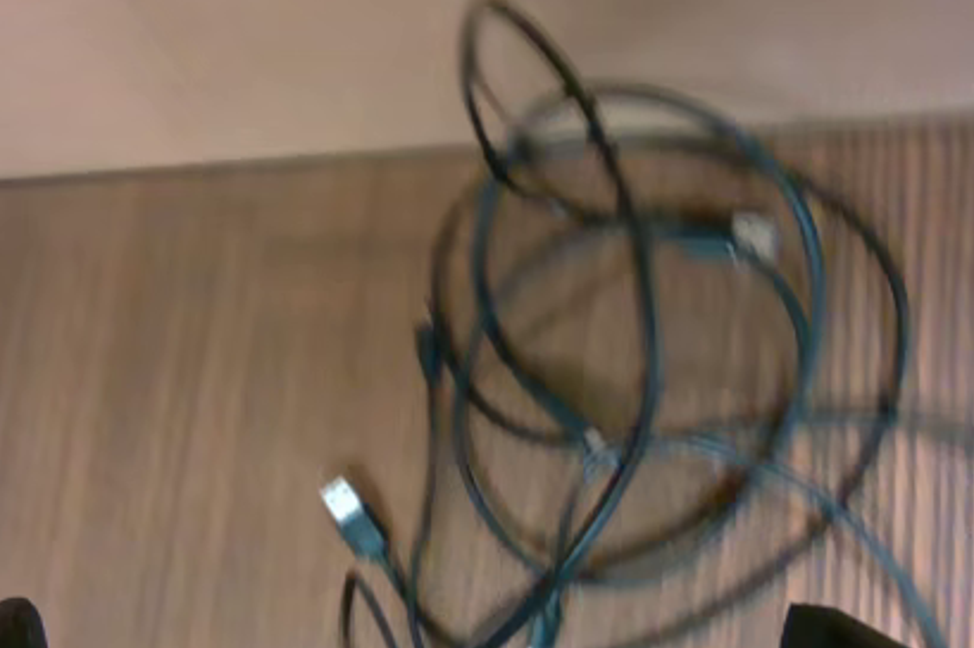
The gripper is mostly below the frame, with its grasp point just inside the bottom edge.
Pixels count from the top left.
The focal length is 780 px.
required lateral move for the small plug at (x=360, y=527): left
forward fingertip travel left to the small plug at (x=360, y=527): 7.0in
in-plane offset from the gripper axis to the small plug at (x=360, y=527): 1.0in to the left / 4.6in down
